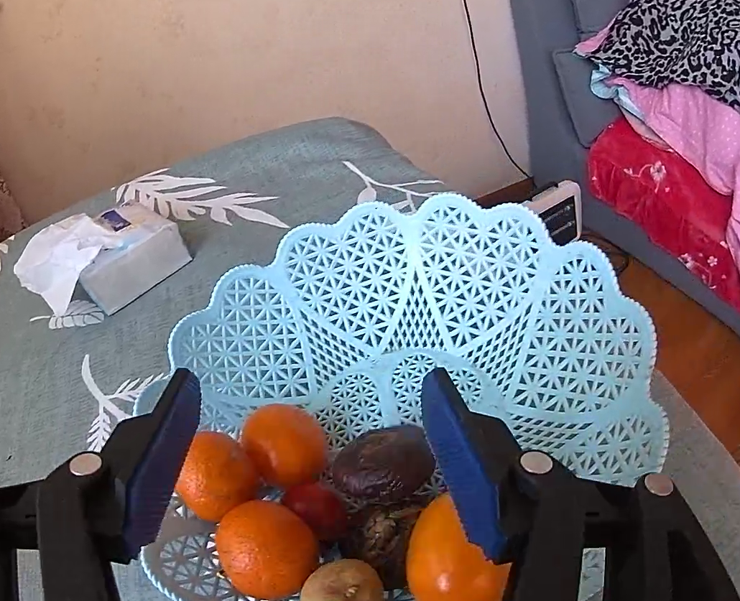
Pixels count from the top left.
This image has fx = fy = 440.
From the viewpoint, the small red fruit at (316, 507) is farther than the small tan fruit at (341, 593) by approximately 3 cm.
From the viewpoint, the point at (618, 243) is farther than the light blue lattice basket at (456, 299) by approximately 109 cm.
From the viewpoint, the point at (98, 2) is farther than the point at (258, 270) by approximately 56 cm.
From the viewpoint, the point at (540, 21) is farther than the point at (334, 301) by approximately 95 cm.
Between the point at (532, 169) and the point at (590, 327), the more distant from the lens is the point at (532, 169).
